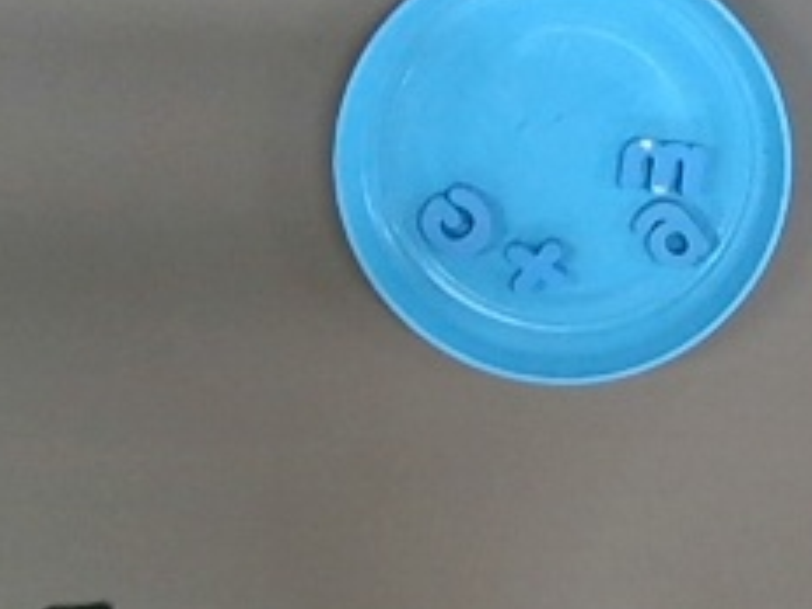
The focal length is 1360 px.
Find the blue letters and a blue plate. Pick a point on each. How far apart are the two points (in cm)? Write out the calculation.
Blue letters: pixel (537, 271), depth ≈ 61.5 cm
Blue plate: pixel (495, 75), depth ≈ 59.7 cm
Gap across the image ≈ 9.0 cm
Depth gap = 61.5 - 59.7 = 1.8 cm
Straight-line distance = sqrt(gap across the image^2 + depth gap^2) = sqrt(9.0^2 + 1.8^2) = 9.2 cm
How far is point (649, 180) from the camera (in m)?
0.604
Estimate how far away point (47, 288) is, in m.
0.621
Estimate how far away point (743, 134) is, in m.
0.598
